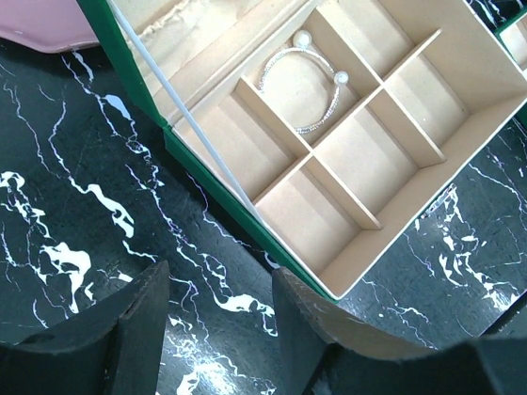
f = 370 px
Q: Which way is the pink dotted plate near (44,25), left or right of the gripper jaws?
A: left
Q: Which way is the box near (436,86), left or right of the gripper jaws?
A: right
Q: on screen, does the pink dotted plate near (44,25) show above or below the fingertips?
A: Above.
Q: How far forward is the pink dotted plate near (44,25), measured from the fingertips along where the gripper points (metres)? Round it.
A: About 0.22 metres.
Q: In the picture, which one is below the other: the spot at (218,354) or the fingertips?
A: The spot at (218,354).
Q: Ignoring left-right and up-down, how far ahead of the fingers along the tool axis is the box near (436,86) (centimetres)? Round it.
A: Approximately 23 centimetres.
